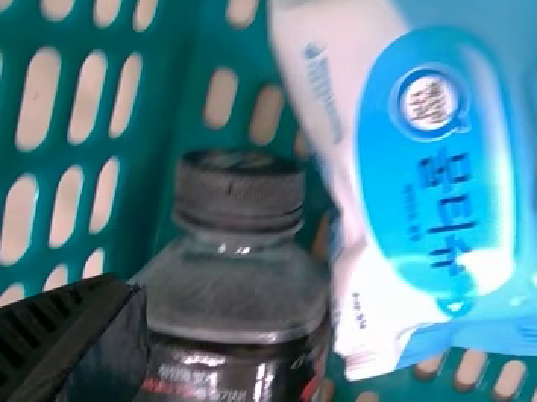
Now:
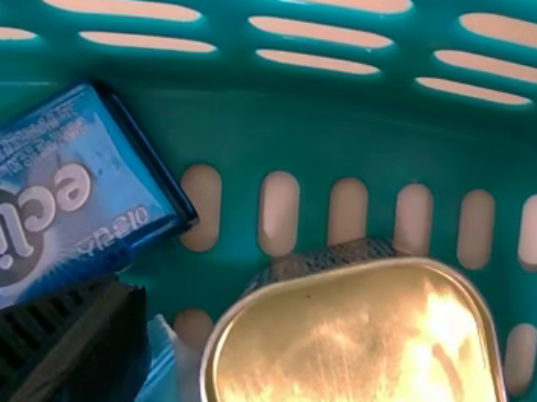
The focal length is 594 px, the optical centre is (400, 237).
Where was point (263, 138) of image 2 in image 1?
out of view
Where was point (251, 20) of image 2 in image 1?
out of view
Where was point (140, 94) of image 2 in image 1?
out of view
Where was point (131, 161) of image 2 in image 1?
out of view
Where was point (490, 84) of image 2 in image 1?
out of view
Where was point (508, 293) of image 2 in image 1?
out of view
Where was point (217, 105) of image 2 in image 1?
out of view
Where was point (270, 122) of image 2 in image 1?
out of view
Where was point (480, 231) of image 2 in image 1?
out of view
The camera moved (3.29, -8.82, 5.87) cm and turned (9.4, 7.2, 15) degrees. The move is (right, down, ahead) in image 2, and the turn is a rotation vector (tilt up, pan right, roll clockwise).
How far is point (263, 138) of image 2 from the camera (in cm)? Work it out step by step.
Match in image 1: out of view, so can't triangulate
Depth ~ 15.2 cm
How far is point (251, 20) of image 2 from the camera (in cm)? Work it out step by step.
Match in image 1: out of view, so can't triangulate
Depth ~ 10.3 cm
